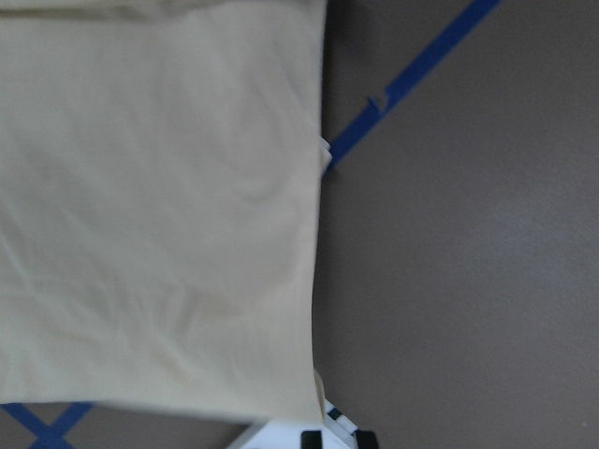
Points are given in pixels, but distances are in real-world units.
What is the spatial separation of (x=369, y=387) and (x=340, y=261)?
0.078m

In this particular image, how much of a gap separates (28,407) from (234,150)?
198mm

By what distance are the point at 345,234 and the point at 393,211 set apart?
0.094 feet

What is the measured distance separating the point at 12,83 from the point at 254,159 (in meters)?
0.130

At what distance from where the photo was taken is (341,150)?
23.1cm

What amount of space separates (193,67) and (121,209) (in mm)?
84

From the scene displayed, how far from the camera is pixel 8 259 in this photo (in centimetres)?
23.9

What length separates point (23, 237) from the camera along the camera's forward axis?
23.7 cm

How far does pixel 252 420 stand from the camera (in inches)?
10.06

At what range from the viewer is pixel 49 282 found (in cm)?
24.2

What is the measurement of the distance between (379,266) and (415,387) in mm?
77

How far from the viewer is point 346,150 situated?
0.231 metres

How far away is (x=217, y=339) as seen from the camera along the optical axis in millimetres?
238

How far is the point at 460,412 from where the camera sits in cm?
25.6

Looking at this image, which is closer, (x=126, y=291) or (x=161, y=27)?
(x=161, y=27)

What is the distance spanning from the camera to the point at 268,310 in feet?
0.779

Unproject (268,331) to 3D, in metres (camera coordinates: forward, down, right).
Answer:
(0.238, 0.060, -0.018)

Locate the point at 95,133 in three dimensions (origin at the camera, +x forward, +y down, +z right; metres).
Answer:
(0.226, -0.047, -0.107)

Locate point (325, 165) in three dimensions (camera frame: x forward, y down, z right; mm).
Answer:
(232, -31, 13)
